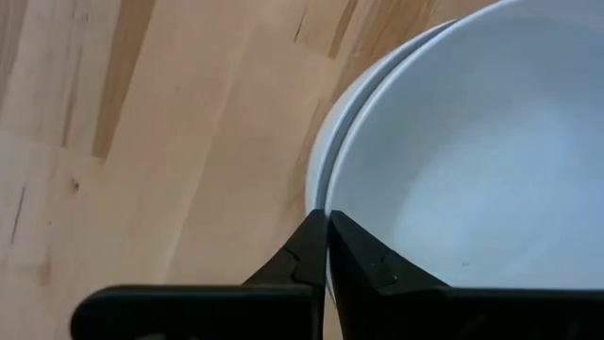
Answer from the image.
<question>What's the distance to pixel (x=494, y=93) from the camera position (mm)? Just the number.</question>
<answer>129</answer>
<question>dist pixel (x=446, y=54) to the top white bowl at (x=332, y=204) (mm)? Just the number.</question>
<answer>71</answer>
<question>Which sits further from the lens, pixel (x=281, y=179) or the top white bowl at (x=332, y=204)?</question>
<answer>pixel (x=281, y=179)</answer>
